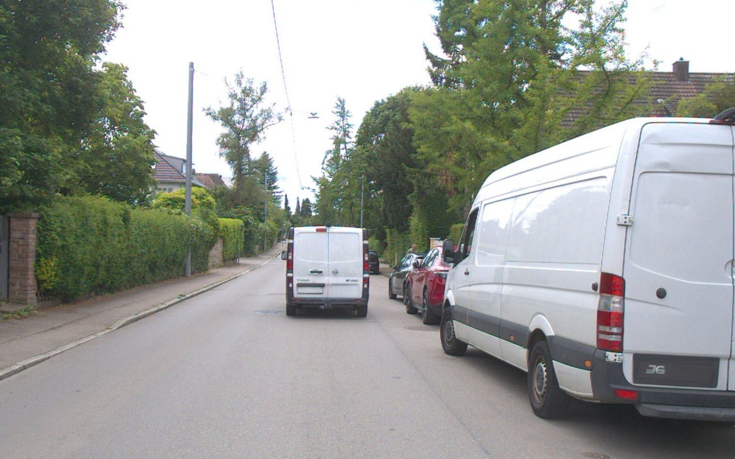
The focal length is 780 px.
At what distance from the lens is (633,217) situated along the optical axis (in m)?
6.13

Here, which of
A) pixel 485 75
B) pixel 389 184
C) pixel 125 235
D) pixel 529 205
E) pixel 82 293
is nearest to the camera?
pixel 529 205

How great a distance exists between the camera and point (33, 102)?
15.5m

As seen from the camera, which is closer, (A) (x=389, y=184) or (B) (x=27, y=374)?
(B) (x=27, y=374)

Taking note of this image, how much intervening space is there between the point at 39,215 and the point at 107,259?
14.3 feet

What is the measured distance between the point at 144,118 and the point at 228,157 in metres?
36.7

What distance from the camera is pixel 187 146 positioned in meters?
34.4

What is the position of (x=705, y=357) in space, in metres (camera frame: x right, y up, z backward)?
(2.33, -0.84, -5.48)

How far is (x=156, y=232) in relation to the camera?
25.9 m

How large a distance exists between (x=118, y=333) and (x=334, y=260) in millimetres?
4699

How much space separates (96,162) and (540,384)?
104 feet

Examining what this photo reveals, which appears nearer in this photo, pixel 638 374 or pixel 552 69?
pixel 638 374

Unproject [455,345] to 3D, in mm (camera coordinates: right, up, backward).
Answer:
(1304, -1654, -11670)

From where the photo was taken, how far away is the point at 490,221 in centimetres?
1014

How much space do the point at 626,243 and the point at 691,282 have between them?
22.0 inches

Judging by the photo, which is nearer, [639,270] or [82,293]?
[639,270]

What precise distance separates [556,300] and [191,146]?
2922cm

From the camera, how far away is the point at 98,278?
1920cm

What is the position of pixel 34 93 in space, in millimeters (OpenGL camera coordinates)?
(-6716, 2612, -15582)

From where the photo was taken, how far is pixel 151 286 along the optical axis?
25584 millimetres

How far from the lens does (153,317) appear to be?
17235 millimetres

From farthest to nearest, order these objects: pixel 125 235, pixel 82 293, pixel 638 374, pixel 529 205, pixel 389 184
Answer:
pixel 389 184
pixel 125 235
pixel 82 293
pixel 529 205
pixel 638 374

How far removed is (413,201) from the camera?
41.8 m
